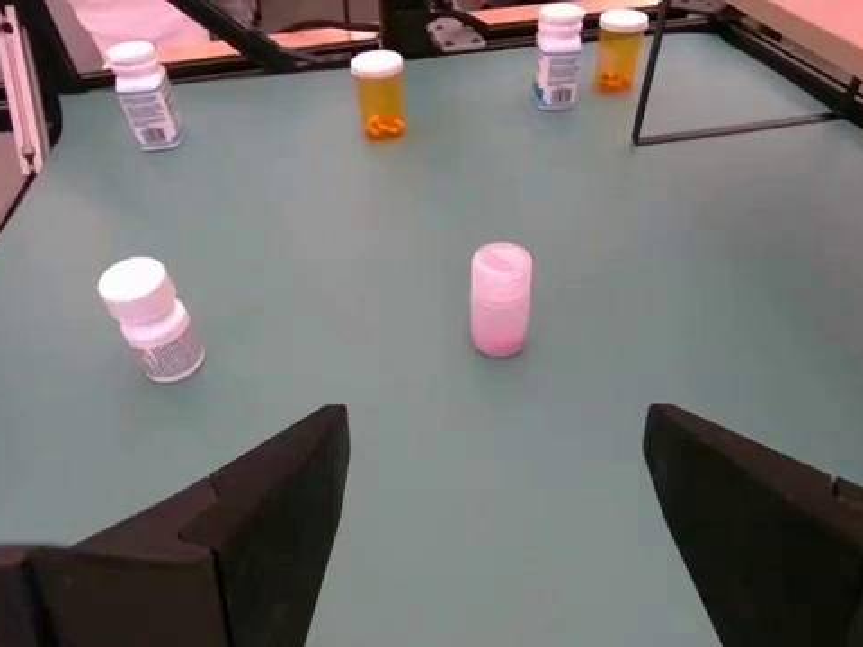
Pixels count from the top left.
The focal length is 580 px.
[INFO] fingertip distance (the small pink translucent bottle): 20.5 centimetres
